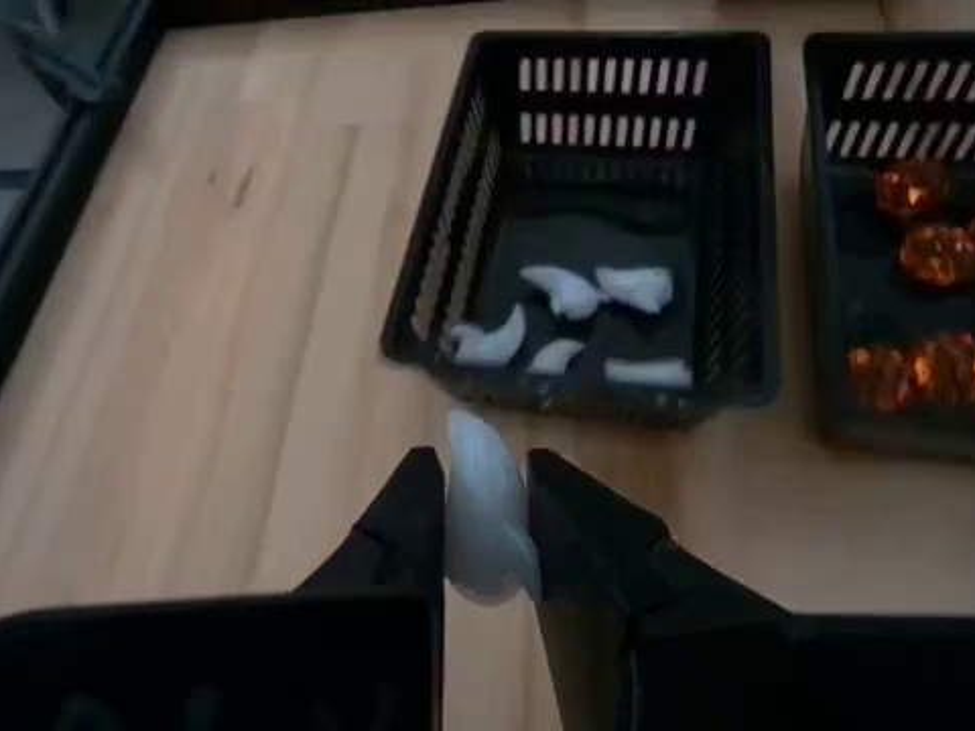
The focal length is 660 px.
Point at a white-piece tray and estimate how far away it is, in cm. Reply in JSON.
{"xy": [600, 214], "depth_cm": 27.5}
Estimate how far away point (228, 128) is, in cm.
33.8
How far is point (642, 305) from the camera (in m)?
0.247
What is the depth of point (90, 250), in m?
0.311
